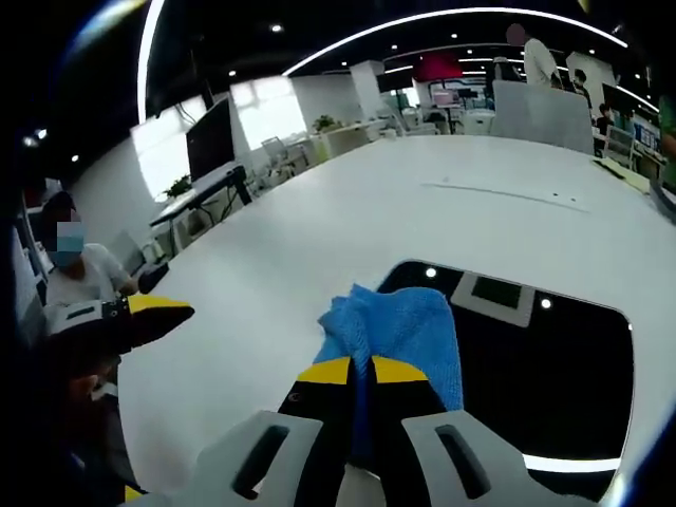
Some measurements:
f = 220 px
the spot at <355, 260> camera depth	231 millimetres
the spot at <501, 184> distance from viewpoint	294 millimetres
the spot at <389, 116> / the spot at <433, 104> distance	1429 millimetres
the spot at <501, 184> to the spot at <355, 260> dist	285 millimetres
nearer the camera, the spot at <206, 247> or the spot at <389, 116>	the spot at <206, 247>
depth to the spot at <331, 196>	415 millimetres
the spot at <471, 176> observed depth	343 millimetres
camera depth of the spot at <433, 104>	2146 millimetres
